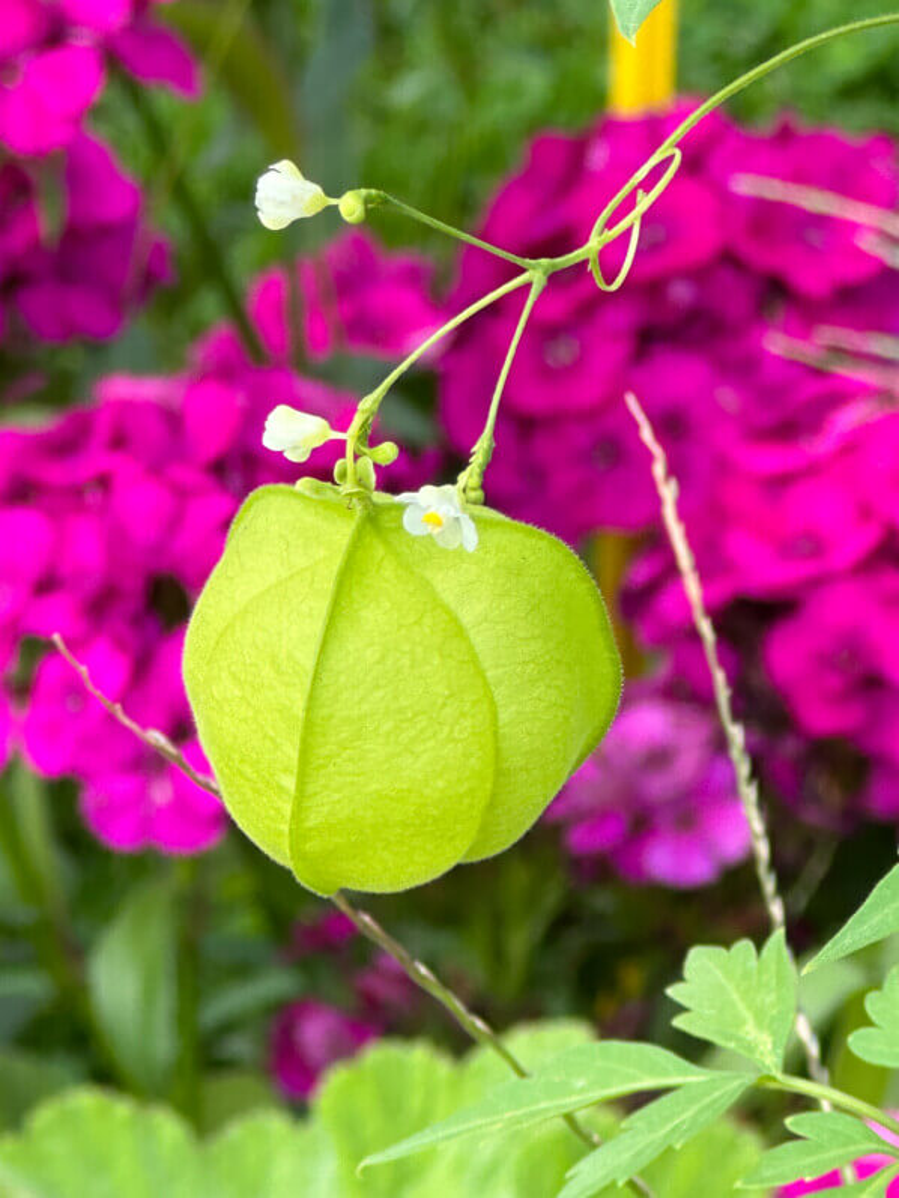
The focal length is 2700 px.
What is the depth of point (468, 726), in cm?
18.9
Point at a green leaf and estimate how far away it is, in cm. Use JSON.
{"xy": [558, 1092], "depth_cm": 19.7}
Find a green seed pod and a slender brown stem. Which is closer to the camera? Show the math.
Green seed pod: pixel (391, 684), depth: about 18.8 cm
Slender brown stem: pixel (722, 705), depth: about 24.4 cm
Compare the depths: 18.8 < 24.4
Answer: green seed pod
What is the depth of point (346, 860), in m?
0.197
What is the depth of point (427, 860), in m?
0.196
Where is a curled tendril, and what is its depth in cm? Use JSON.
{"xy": [632, 215], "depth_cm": 19.0}
